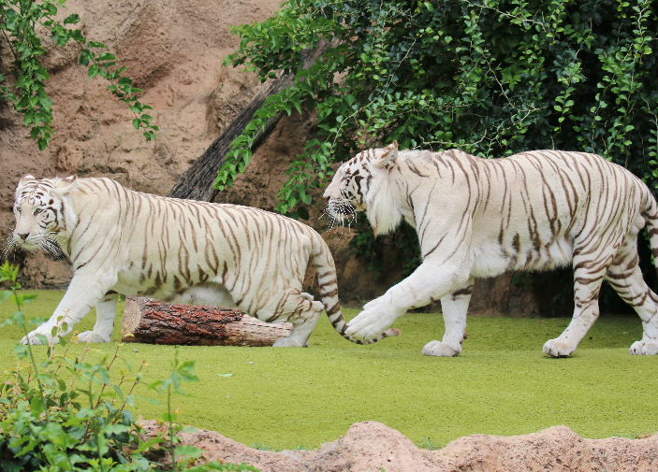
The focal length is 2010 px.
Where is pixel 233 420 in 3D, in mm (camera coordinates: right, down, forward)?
(-422, 816, 8906)

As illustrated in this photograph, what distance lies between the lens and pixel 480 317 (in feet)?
60.0

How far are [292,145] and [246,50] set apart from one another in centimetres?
184

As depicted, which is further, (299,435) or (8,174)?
(8,174)

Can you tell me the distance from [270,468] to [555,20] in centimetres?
933

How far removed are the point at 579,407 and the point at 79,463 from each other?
393 centimetres

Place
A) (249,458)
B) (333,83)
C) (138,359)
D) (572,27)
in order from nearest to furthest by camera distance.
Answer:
1. (249,458)
2. (138,359)
3. (572,27)
4. (333,83)

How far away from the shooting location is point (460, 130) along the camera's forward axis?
17420mm

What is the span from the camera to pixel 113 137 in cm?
2140

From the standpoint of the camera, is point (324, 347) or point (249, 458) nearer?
point (249, 458)

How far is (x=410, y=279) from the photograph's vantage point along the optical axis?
12.1m

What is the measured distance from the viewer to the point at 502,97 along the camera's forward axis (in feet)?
56.8

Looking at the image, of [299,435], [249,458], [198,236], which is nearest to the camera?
[249,458]

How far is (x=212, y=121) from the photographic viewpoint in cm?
2152

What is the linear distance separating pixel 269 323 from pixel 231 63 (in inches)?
334

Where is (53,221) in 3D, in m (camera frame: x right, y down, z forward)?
(-1.71, -0.09, 12.53)

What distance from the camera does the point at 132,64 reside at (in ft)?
72.2

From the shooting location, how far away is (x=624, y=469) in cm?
762

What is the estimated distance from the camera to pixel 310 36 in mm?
18411

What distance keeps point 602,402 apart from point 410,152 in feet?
10.5

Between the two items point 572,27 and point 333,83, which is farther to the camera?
point 333,83

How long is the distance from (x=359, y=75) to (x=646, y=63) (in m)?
2.86

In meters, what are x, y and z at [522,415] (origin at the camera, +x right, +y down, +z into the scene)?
(0.92, 0.86, 9.57)
